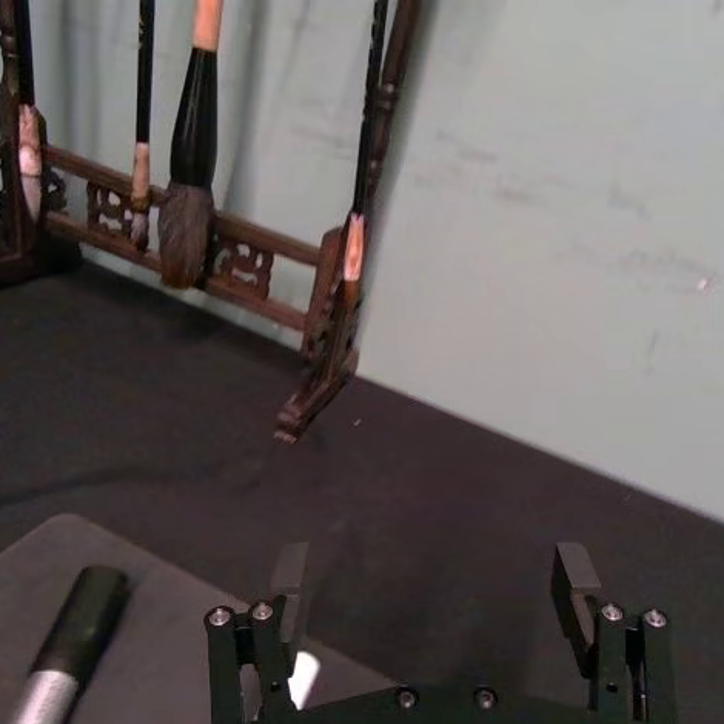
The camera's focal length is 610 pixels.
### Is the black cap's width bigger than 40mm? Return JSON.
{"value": false}

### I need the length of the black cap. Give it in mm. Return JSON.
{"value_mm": 42}

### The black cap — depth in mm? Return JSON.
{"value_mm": 228}

